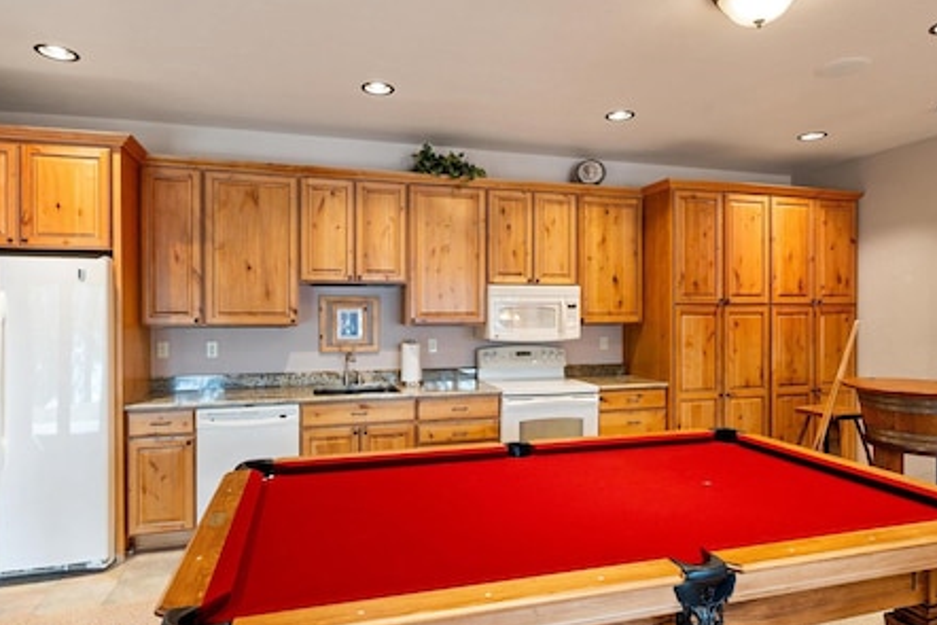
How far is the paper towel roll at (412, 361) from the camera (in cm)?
412.9
